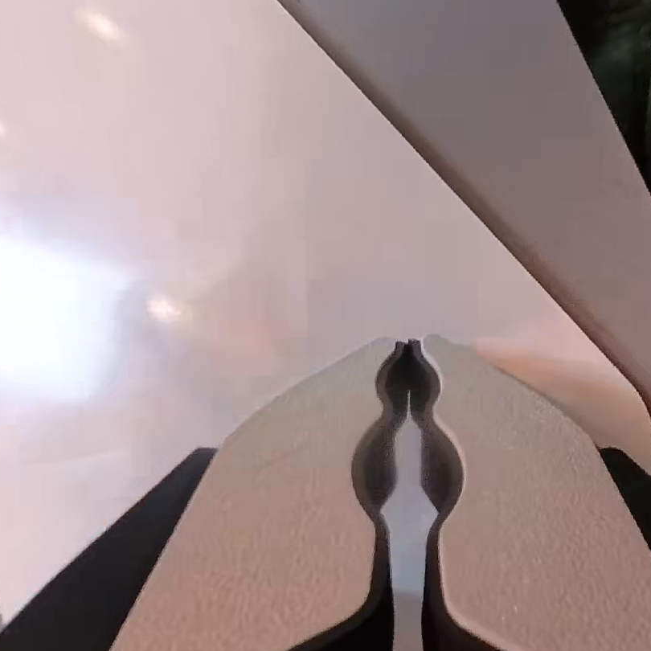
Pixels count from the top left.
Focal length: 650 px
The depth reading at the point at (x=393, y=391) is 118 mm.
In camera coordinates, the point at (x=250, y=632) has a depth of 68 mm.
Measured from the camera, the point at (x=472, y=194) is 151 mm away.
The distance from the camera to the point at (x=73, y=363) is 214 mm.
